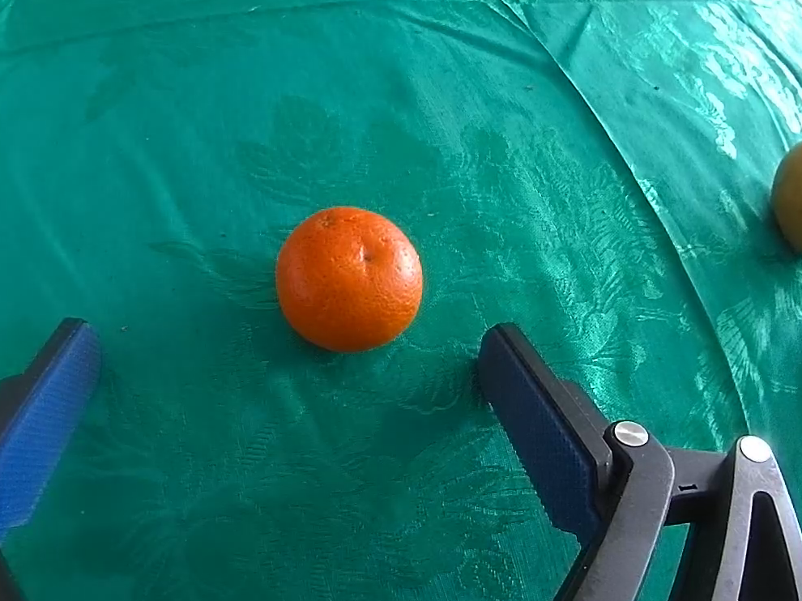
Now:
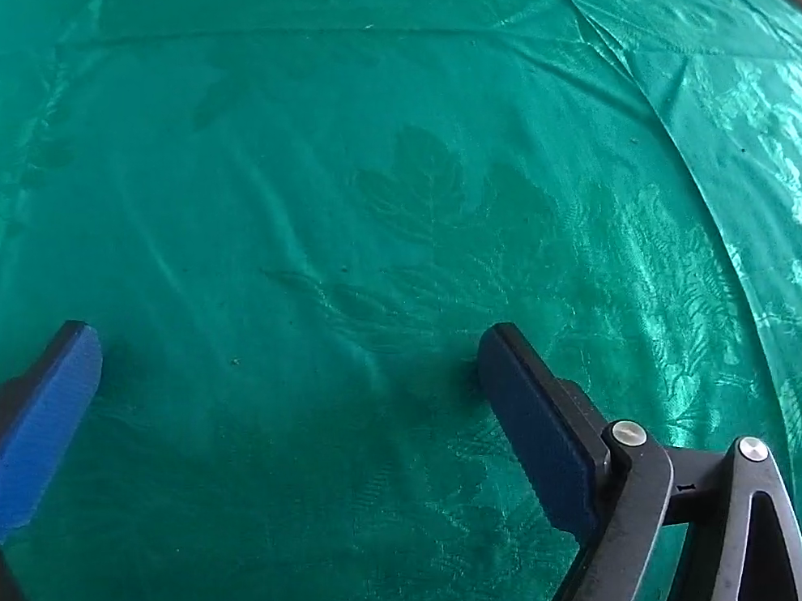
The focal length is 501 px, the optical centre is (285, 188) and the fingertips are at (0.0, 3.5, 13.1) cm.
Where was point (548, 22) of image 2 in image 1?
out of view
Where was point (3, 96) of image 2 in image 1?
out of view
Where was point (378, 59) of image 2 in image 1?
[261, 38]
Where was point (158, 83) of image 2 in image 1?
[56, 83]
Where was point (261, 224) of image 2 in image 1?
[145, 202]
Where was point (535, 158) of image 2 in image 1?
[418, 113]
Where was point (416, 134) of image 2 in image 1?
[294, 102]
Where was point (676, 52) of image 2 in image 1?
[580, 1]
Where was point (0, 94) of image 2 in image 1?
out of view
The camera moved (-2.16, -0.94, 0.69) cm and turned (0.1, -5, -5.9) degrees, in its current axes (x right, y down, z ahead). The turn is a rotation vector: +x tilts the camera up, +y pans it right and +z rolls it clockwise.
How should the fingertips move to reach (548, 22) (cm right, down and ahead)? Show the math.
In image 1: out of view, so can't triangulate
Depth ≈ 20.0 cm
Right of the camera ≈ 12.2 cm
Down from the camera ≈ -7.7 cm
From the fingertips = (right, down, depth) − fingertips = (12.2, -7.7, 20.0) − (0.0, 3.5, 13.1) = (12.2, -11.2, 6.9) cm
Between the fingers? no
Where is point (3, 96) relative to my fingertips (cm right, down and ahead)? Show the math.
In image 1: out of view, so can't triangulate
Depth ≈ 17.1 cm
Right of the camera ≈ -11.0 cm
Down from the camera ≈ -3.6 cm
From the fingertips = (right, down, depth) − fingertips = (-11.0, -3.6, 17.1) − (0.0, 3.5, 13.1) = (-11.0, -7.1, 4.0) cm
Between the fingers? no
